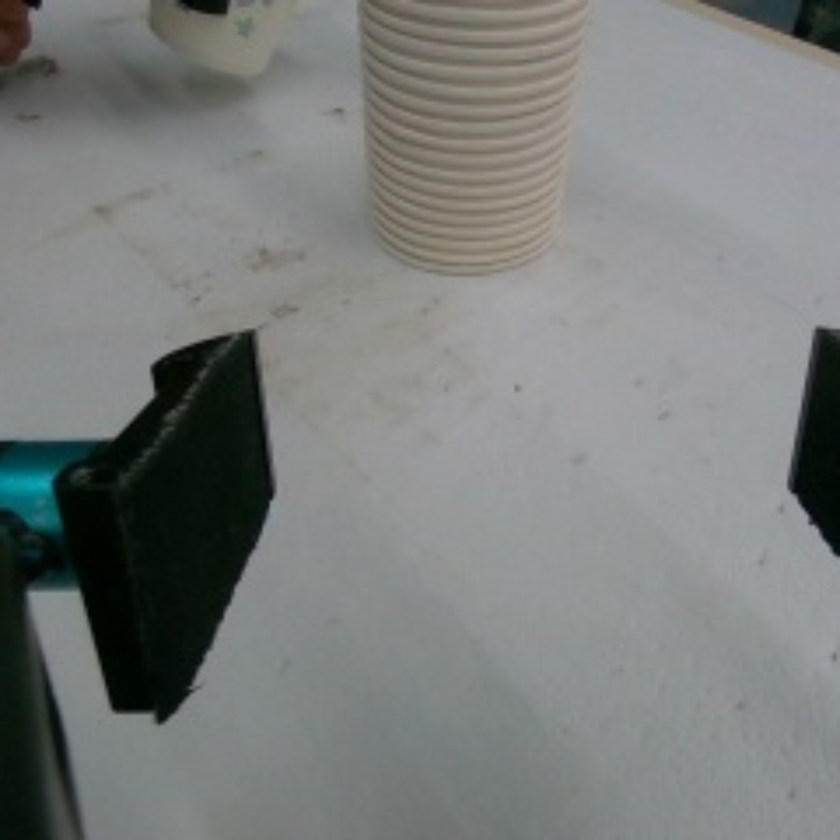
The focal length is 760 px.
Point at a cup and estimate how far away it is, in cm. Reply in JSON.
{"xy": [222, 36], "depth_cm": 33.0}
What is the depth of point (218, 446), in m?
0.093
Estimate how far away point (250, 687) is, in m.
0.166
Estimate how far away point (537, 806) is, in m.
0.152
